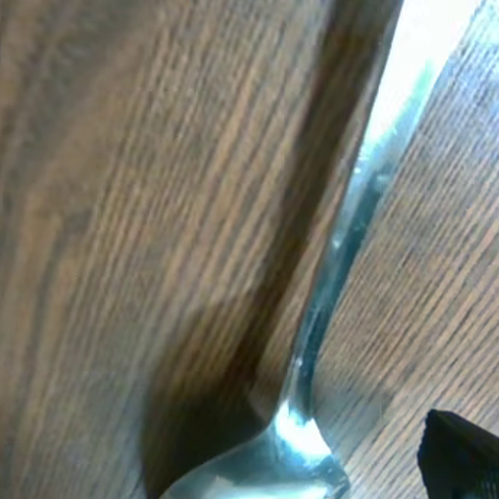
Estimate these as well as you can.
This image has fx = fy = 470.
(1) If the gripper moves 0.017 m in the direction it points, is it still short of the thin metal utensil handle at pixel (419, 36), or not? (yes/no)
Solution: no
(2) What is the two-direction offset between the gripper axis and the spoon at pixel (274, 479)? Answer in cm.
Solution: right: 1.9 cm, then down: 2.0 cm
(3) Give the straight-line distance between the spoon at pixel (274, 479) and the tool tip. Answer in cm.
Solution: ~2.9 cm
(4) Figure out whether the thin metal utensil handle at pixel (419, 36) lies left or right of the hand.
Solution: right
